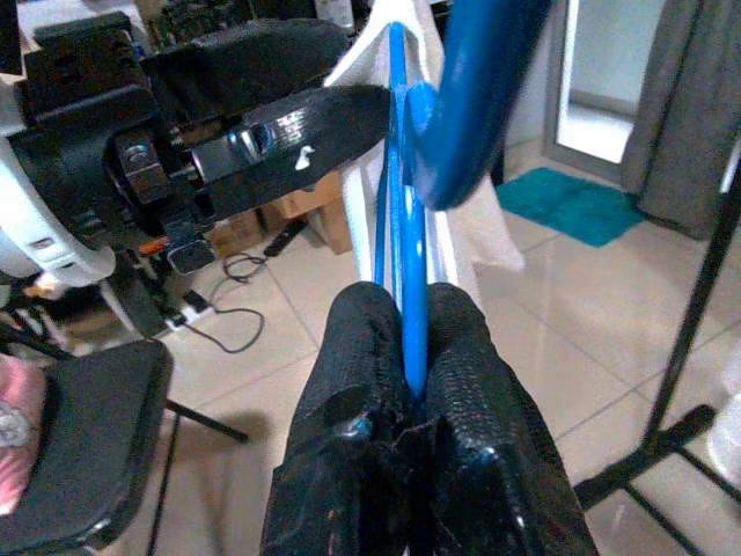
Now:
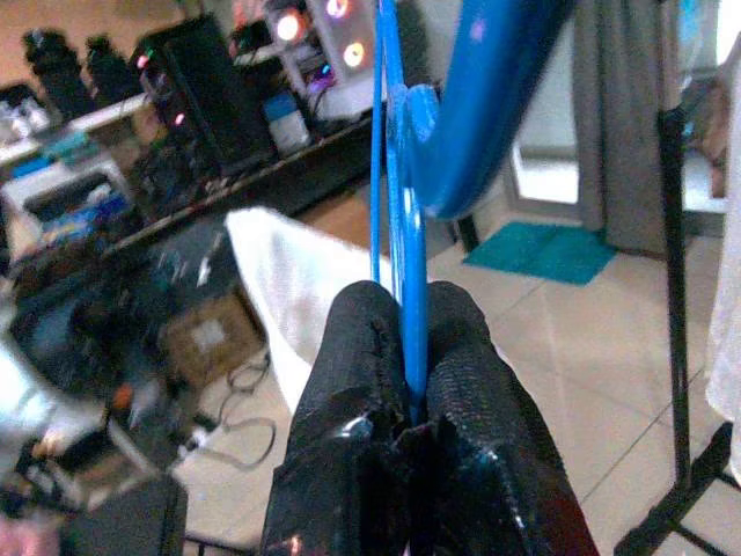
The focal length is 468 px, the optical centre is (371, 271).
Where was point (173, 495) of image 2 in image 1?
[158, 362]
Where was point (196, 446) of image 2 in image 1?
[183, 322]
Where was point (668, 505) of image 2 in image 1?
[624, 466]
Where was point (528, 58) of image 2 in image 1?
on the gripper
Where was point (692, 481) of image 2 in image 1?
[654, 450]
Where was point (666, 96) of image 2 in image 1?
out of view
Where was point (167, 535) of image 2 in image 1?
[148, 397]
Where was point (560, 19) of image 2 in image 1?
on the gripper
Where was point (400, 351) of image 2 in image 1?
on the gripper
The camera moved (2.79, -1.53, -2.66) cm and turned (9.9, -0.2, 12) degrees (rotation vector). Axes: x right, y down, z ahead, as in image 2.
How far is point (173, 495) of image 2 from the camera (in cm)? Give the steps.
Same point in image 1: (158, 362)
Lens distortion: small
Corrected for the turn = (158, 362) rotated by (-9.9, 0.2, -12) degrees = (181, 495)
Parallax in x = 181 - 173 = 8 px, too small to triangulate
Estimated depth: about 84.6 cm
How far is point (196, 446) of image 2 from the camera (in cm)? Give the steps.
Same point in image 1: (183, 322)
Lens distortion: small
Corrected for the turn = (183, 322) rotated by (-9.9, 0.2, -12) degrees = (201, 446)
Parallax in x = 201 - 196 = 5 px, too small to triangulate
Estimated depth: about 133.2 cm
